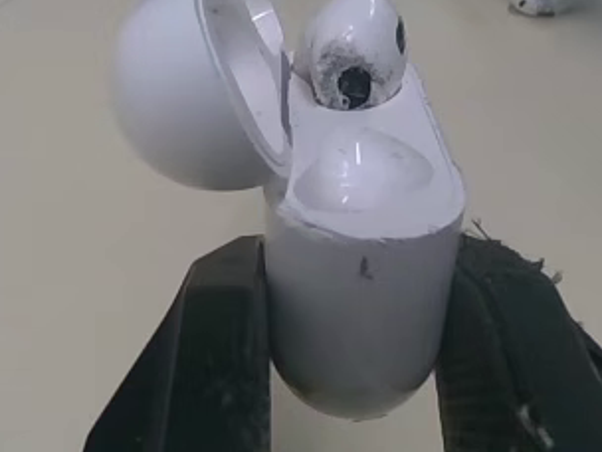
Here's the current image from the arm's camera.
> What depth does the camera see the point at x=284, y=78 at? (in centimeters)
8.7
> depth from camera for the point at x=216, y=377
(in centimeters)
6.7
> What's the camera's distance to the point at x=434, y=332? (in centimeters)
8.1
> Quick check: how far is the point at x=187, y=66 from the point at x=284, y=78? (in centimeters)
1.7
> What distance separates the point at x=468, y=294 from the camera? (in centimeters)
7.6
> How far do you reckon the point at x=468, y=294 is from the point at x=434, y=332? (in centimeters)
0.7
